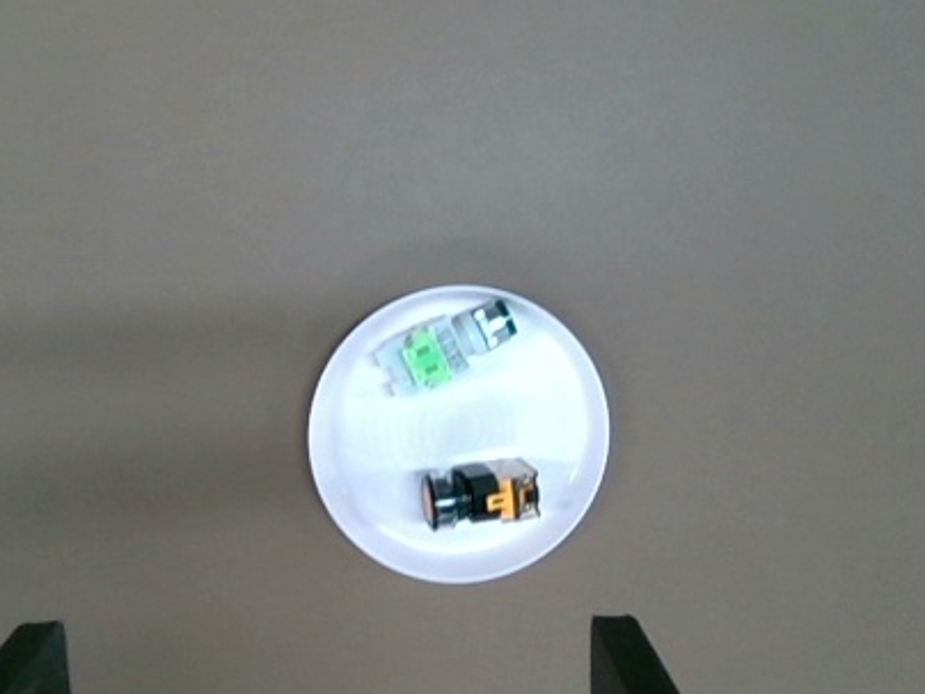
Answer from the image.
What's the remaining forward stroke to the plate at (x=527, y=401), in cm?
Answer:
approx. 39.0 cm
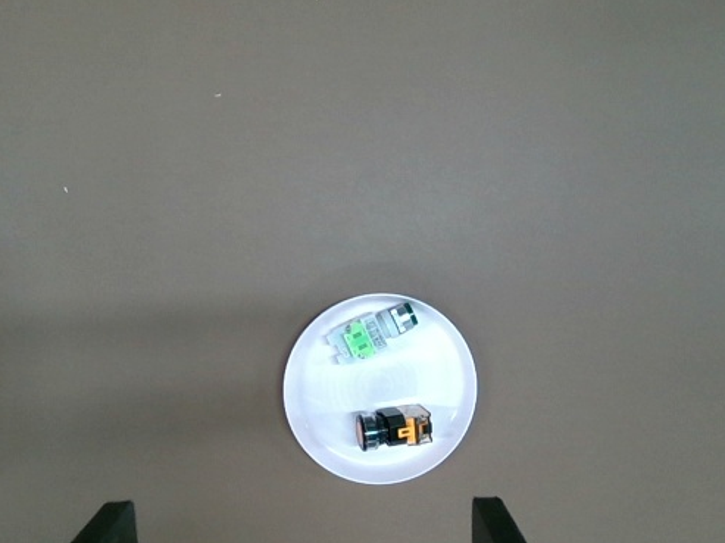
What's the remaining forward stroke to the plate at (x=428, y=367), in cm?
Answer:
approx. 38.8 cm
